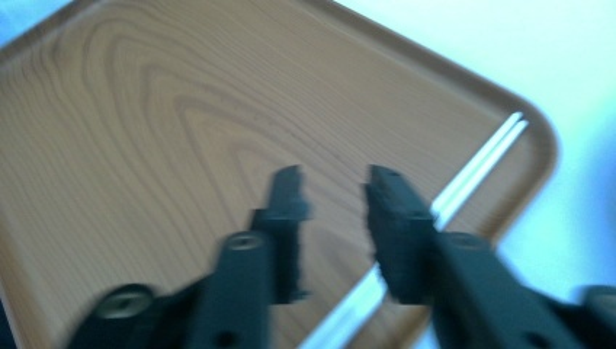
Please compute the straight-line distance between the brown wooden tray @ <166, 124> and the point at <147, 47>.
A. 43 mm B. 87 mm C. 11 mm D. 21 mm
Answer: B
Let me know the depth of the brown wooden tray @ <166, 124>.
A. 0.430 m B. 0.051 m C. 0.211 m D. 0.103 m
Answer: C
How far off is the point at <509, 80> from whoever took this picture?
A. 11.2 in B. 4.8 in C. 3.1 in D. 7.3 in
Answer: D
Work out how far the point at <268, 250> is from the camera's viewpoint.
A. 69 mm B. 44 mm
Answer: A
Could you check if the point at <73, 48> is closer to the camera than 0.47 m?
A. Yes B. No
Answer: A
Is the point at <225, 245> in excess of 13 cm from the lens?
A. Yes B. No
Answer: B
